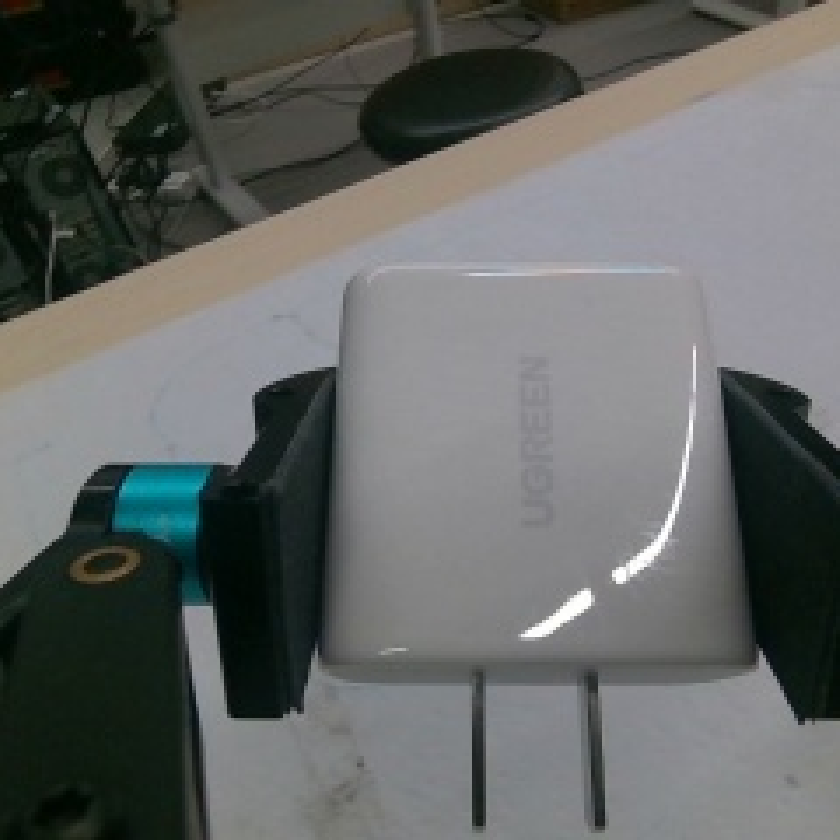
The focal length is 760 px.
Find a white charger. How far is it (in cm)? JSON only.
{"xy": [533, 551], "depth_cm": 8.9}
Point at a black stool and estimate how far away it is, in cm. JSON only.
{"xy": [467, 92], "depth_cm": 103.2}
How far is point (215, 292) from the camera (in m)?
0.365
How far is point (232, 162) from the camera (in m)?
1.931
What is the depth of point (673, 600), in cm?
8.7
